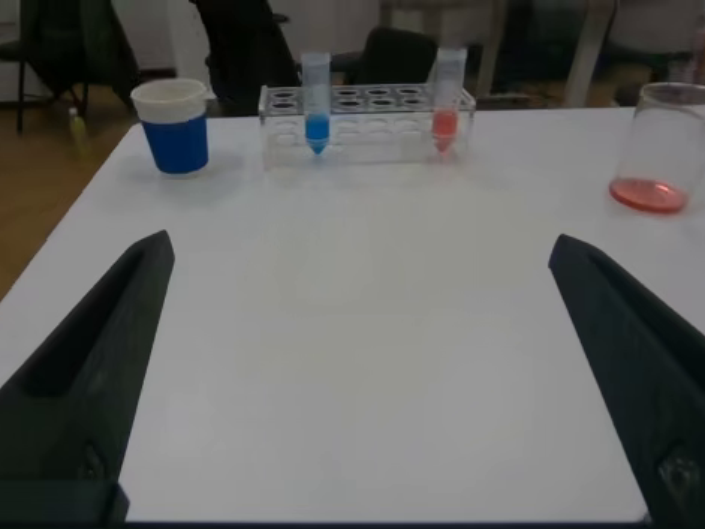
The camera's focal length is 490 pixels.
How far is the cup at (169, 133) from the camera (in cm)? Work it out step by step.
Physical size ≈ 10.3 cm
Opposite edges: (168, 80), (170, 173)
Apparent size = √((170 - 168)² + (173 - 80)²) = 93 px
Depth = focal length × physical size / apparent size = 490 × 10.3 / 93 = 54.3 cm
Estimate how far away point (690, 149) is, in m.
0.42
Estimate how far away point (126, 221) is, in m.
0.47
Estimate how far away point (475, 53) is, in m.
3.33
